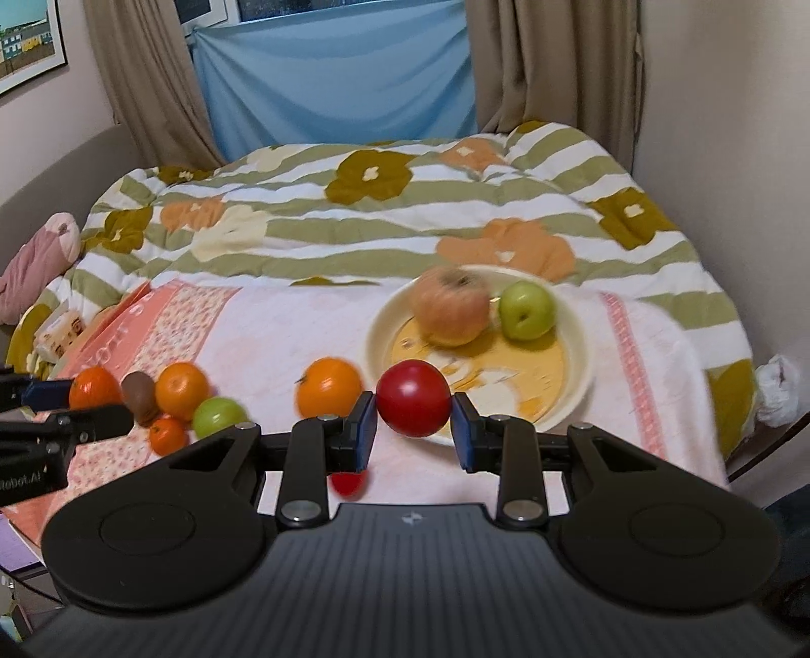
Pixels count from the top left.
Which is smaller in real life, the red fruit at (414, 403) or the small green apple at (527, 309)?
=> The red fruit.
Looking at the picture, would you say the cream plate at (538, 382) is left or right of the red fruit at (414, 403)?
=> Right.
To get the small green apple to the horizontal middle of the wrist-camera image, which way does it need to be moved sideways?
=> Left.
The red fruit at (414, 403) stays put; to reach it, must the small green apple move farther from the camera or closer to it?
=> Closer.
